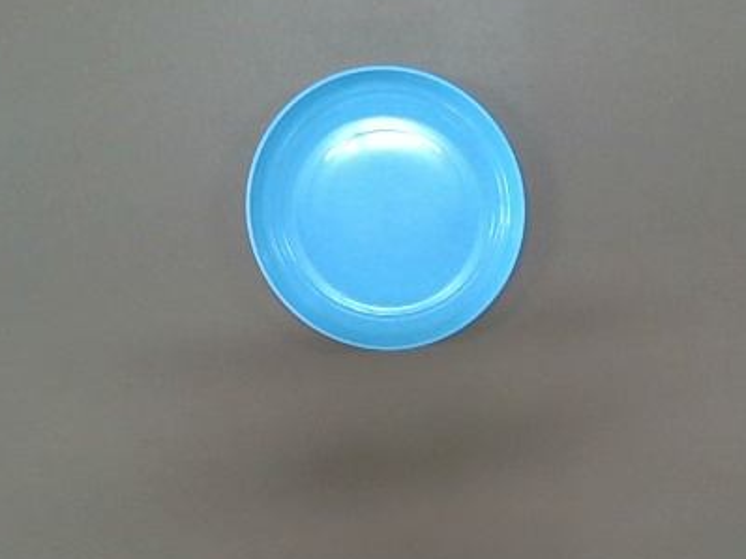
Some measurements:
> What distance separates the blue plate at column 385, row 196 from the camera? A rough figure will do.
I'd say 21in.
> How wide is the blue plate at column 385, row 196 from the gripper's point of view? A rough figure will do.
I'd say 8in.
